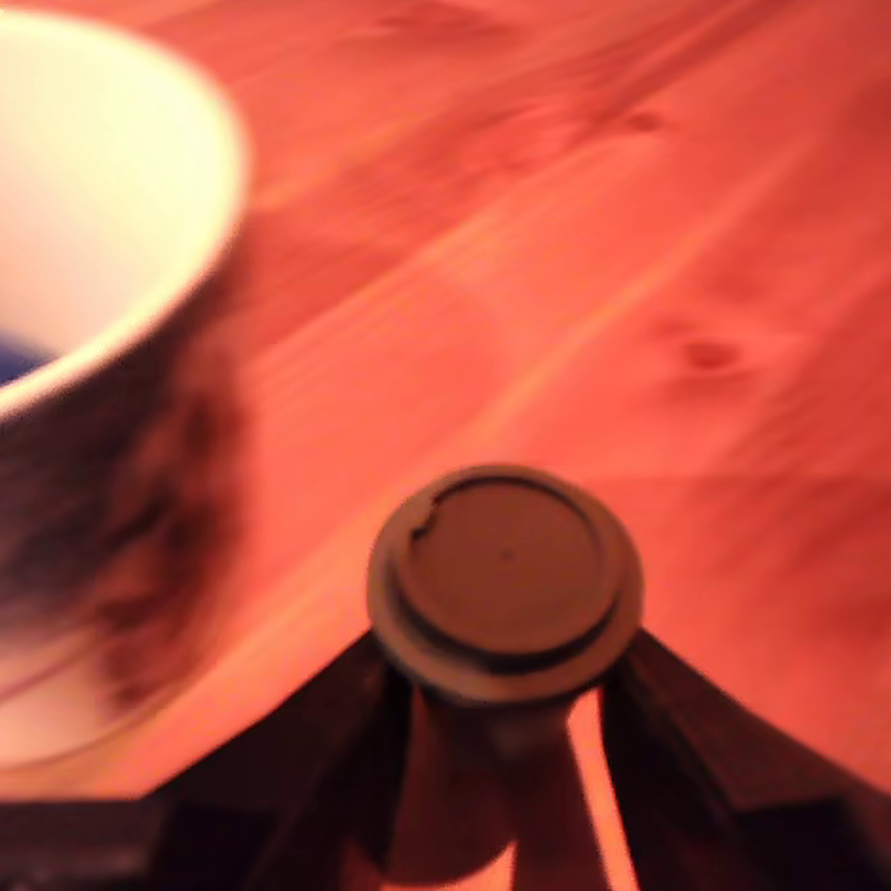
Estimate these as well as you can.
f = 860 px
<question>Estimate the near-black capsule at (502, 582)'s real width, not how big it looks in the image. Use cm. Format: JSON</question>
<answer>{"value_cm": 3.3}</answer>
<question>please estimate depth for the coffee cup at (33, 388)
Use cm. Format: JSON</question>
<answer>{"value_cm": 7.8}</answer>
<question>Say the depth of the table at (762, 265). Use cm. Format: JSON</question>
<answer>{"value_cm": 23.2}</answer>
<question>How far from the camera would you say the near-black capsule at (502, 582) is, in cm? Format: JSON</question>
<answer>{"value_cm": 10.0}</answer>
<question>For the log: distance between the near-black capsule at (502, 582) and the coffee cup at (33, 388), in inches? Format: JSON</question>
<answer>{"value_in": 2.1}</answer>
